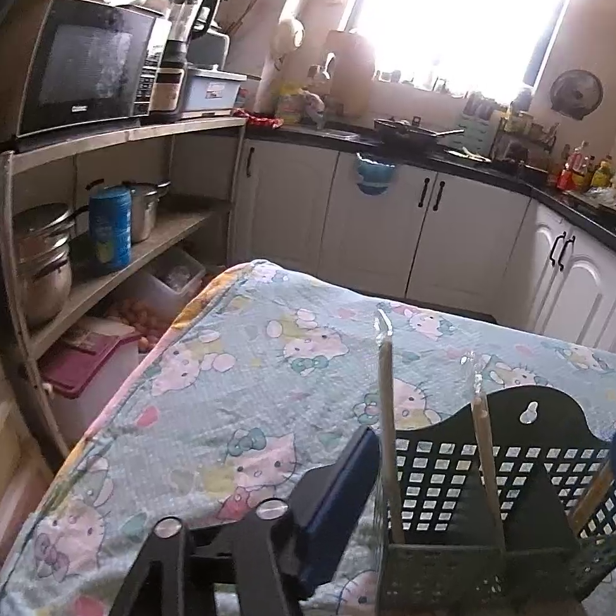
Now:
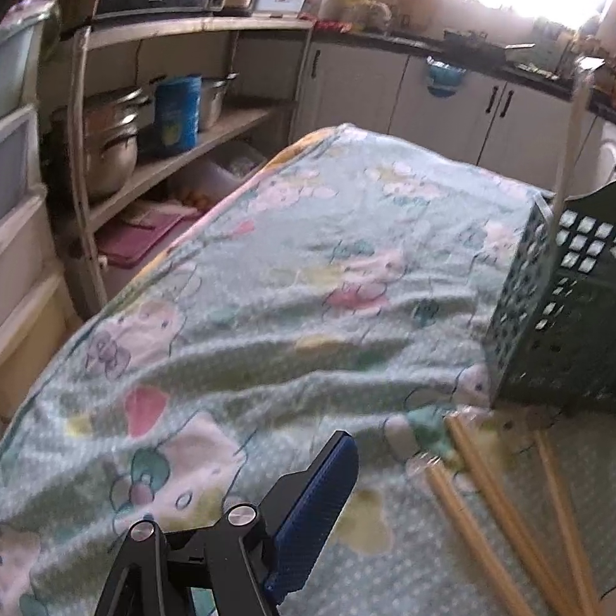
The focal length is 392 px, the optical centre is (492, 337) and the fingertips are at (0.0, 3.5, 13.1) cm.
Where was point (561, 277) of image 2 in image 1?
[402, 550]
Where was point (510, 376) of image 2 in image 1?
[385, 593]
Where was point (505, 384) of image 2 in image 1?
[382, 599]
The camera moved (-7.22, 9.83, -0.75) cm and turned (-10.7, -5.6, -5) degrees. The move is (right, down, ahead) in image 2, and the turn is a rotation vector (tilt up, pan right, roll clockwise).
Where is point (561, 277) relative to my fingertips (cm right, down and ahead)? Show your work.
Same point in image 1: (402, 550)
Lens distortion: too large to triangulate
Depth ≈ 19.4 cm
Right of the camera = (x − centre x) × depth ÷ focal length = (561 − 492) × 19.4 ÷ 392 = 3.4 cm
Down from the camera = (y − centre y) × depth ÷ focal length = (277 − 337) × 19.4 ÷ 392 = -3.0 cm
From the fingertips = (right, down, depth) − fingertips = (3.4, -3.0, 19.4) − (0.0, 3.5, 13.1) = (3.4, -6.5, 6.3) cm
Is that point where the fingertips would close? no
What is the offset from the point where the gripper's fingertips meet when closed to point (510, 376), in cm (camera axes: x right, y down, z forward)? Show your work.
Same point in image 1: (385, 593)
Lens distortion: too large to triangulate
Depth ≈ 24.2 cm
Right of the camera = (x − centre x) × depth ÷ focal length = (510 − 492) × 24.2 ÷ 392 = 1.1 cm
Down from the camera = (y − centre y) × depth ÷ focal length = (376 − 337) × 24.2 ÷ 392 = 2.4 cm
From the fingertips = (right, down, depth) − fingertips = (1.1, 2.4, 24.2) − (0.0, 3.5, 13.1) = (1.1, -1.1, 11.1) cm
Is that point where the fingertips would close? no
